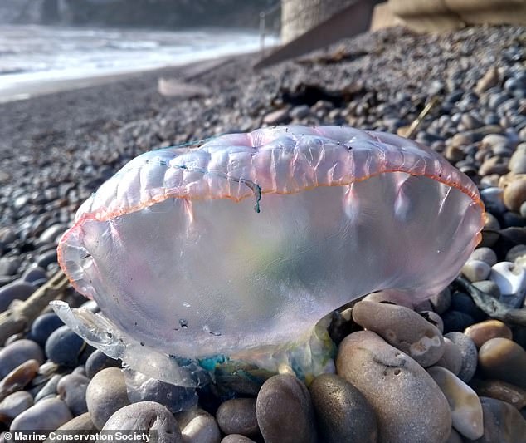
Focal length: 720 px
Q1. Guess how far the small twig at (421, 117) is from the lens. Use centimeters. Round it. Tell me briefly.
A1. The camera sees the small twig at (421, 117) at a depth of 62 centimeters.

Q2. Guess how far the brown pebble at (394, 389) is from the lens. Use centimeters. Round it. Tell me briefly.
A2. The camera sees the brown pebble at (394, 389) at a depth of 30 centimeters.

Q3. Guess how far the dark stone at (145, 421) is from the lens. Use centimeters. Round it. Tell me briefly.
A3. The camera sees the dark stone at (145, 421) at a depth of 31 centimeters.

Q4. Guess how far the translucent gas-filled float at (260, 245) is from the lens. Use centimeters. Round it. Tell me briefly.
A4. The camera sees the translucent gas-filled float at (260, 245) at a depth of 31 centimeters.

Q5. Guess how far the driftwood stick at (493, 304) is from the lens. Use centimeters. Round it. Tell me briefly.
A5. The camera sees the driftwood stick at (493, 304) at a depth of 38 centimeters.

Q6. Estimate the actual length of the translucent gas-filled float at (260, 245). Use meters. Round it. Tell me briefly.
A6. From one end to the other, the translucent gas-filled float at (260, 245) is roughly 0.19 meters.

